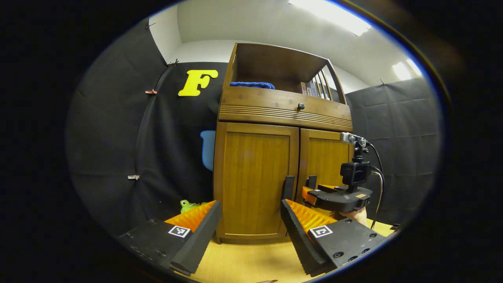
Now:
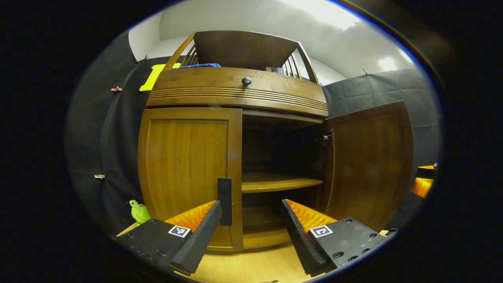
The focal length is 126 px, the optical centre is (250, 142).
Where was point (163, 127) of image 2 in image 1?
[239, 139]
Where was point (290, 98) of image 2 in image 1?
[329, 119]
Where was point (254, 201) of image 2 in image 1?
hidden
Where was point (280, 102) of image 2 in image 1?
[323, 122]
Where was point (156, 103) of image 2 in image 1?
[231, 118]
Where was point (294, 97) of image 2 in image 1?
[332, 118]
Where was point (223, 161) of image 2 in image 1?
[287, 165]
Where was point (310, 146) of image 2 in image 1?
hidden
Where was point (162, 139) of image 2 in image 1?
[239, 149]
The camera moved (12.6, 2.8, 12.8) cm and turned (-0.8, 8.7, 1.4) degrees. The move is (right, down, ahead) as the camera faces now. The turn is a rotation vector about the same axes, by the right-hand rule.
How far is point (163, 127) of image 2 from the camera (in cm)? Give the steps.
Match in image 1: (239, 139)
Lens distortion: too large to triangulate
Estimated depth ~ 26.3 cm
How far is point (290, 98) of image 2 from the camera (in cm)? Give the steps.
Match in image 1: (329, 119)
Lens distortion: too large to triangulate
Estimated depth ~ 33.4 cm
